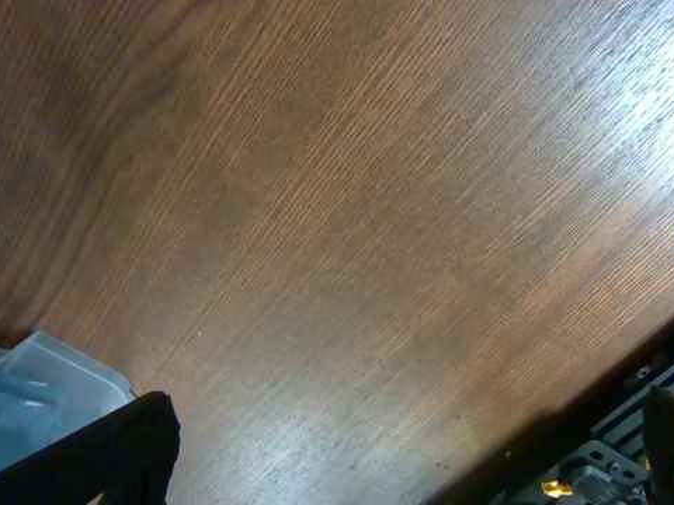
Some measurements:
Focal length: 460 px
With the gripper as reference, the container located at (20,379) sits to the left.
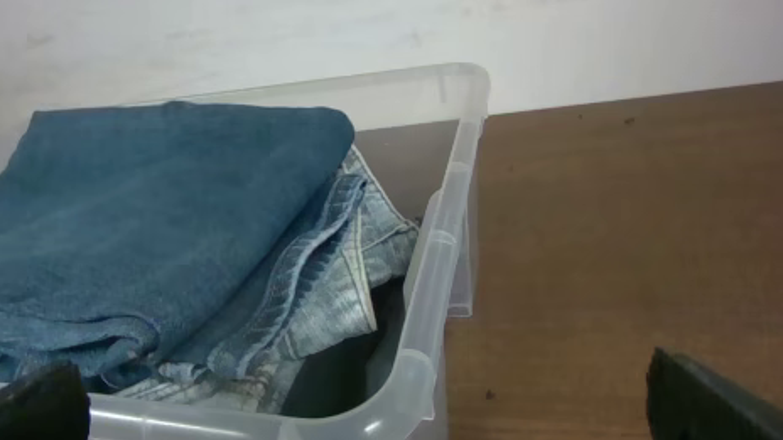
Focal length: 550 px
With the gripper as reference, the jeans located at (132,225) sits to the left.
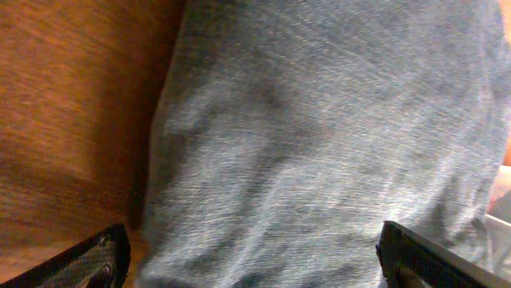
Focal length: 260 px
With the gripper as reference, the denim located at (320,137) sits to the right.
